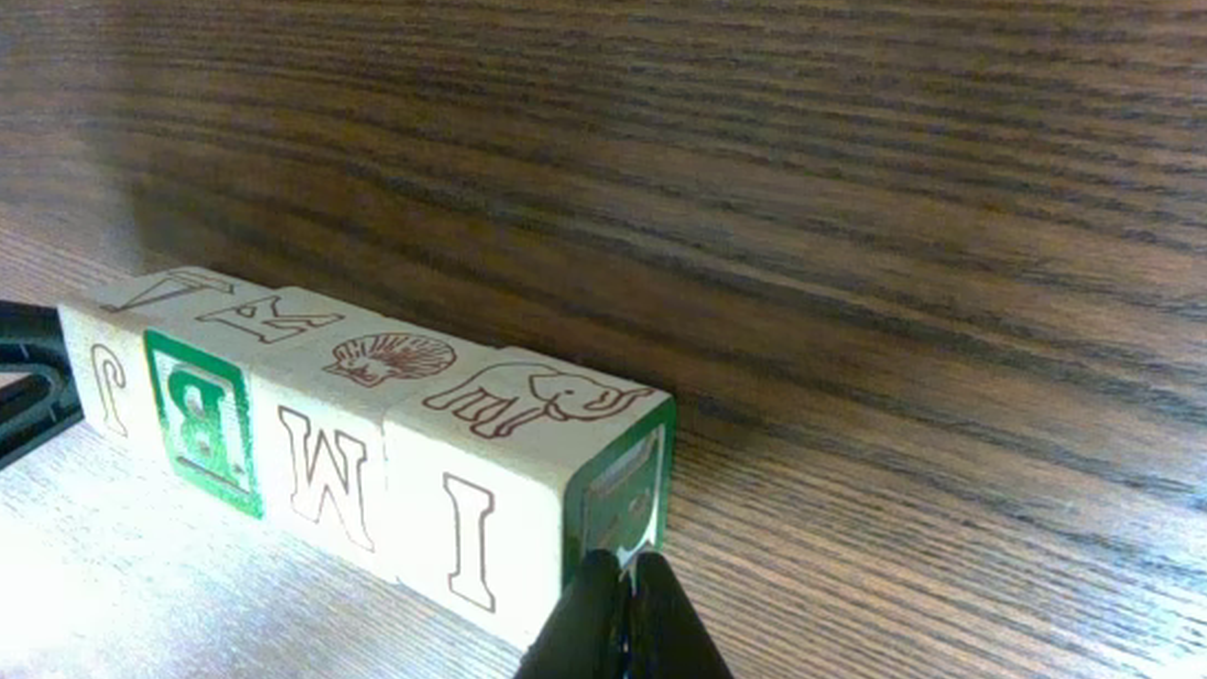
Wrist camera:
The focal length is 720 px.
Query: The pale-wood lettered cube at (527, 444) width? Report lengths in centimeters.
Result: 4.2 cm
